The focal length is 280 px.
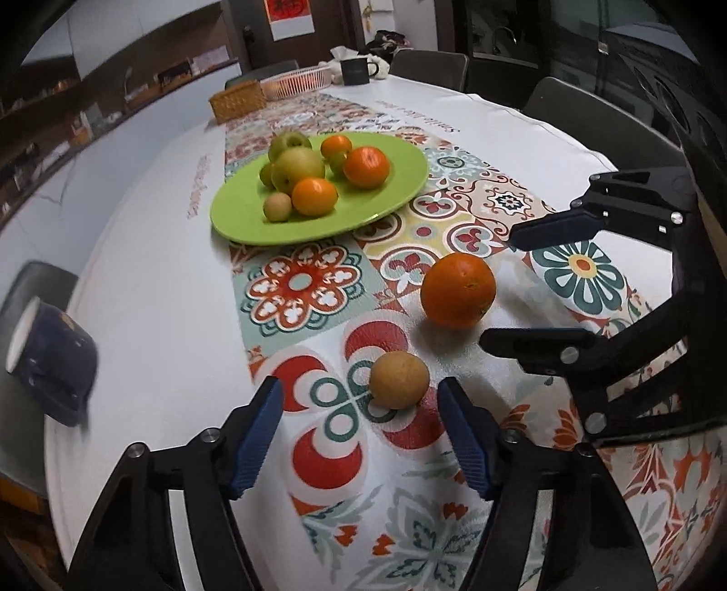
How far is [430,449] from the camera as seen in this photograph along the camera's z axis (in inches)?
4.65

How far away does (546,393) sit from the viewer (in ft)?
0.403

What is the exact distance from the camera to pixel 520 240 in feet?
0.465

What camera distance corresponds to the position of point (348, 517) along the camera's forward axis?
103 millimetres

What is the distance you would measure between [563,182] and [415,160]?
185mm

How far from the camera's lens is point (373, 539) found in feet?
0.313

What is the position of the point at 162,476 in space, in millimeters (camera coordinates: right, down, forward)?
(-59, 50, 57)

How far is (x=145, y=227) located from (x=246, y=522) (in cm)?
38.9

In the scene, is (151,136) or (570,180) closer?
(570,180)

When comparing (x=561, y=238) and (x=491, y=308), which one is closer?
(x=561, y=238)

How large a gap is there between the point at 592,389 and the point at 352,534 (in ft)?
0.382

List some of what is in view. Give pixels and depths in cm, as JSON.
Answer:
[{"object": "small brown fruit", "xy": [399, 380], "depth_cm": 11.9}, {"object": "black mug", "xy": [357, 71], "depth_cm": 62.1}, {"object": "green plate", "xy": [386, 200], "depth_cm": 20.6}, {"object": "pink basket", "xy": [298, 81], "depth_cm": 62.3}, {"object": "wicker box", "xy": [237, 100], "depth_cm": 58.1}]

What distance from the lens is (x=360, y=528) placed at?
99 millimetres

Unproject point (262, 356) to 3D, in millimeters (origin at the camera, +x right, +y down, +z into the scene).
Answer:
(-59, 28, 159)

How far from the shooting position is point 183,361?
0.164 m

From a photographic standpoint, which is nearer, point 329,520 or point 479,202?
point 329,520

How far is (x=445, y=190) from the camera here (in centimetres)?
23.7

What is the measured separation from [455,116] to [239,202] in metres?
0.395
